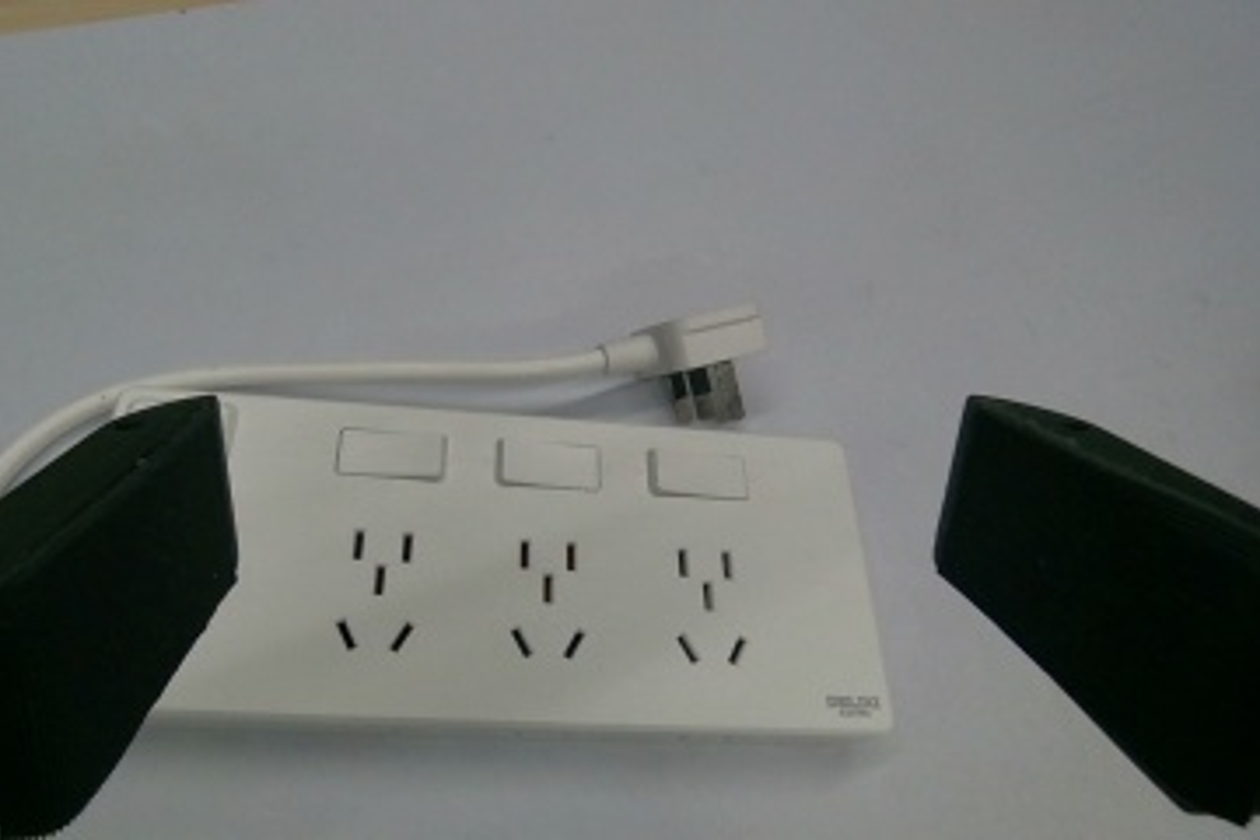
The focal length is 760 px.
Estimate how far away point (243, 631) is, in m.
0.186
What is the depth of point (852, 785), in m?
0.212
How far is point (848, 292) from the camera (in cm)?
29.3
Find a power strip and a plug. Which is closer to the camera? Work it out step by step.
Power strip: pixel (523, 572), depth ≈ 20.2 cm
Plug: pixel (680, 351), depth ≈ 23.4 cm
Depths: 20.2 < 23.4
Closer: power strip
